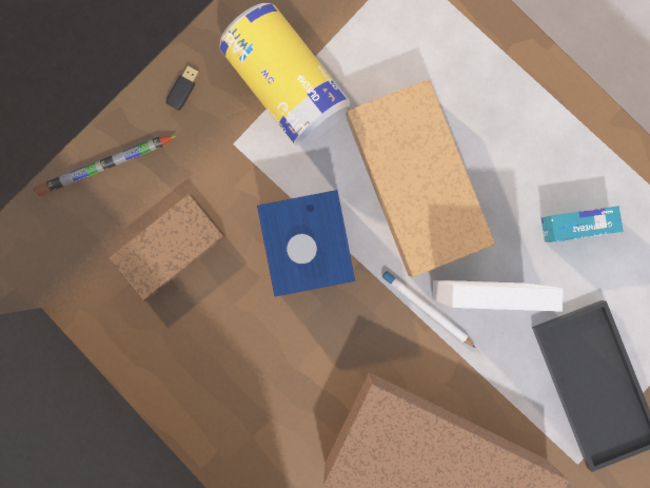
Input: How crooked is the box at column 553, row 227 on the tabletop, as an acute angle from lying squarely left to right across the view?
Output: 8°.
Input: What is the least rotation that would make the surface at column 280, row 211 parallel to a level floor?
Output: 0°.
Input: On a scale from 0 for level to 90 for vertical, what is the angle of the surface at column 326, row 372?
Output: 0°.
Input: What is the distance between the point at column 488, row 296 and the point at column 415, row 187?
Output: 131 mm.
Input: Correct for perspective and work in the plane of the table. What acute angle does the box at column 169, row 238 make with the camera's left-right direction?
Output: 39°.
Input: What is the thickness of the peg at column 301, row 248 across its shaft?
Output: 27 mm.
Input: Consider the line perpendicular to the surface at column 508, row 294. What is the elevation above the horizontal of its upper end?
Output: 90°.
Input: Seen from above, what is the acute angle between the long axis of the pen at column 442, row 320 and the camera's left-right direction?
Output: 39°.
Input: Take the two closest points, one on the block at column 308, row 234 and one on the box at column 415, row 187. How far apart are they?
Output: 35 mm.
